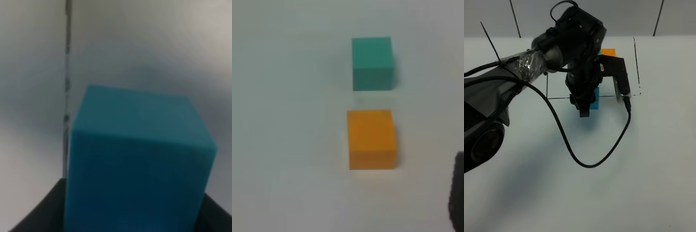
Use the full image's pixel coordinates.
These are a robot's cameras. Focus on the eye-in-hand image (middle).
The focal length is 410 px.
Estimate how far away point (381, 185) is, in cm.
35.7
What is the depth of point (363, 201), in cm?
35.0
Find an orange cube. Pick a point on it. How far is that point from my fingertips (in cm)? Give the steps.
Where the fingertips would meet: pixel (296, 175), depth ≈ 12.0 cm
Orange cube: pixel (372, 139), depth ≈ 34.8 cm
Forward = object depth − fingertip depth = 34.8 − 12.0 = 22.8 cm
Right of the fingertips ≈ 6.8 cm
Down from the fingertips ≈ 2.6 cm
Straight-line distance = √(forward² + right² + down²) = √(22.8² + 6.8² + 2.6²) = 23.9 cm
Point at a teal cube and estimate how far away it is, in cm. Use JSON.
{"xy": [373, 64], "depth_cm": 39.2}
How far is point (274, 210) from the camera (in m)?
0.352
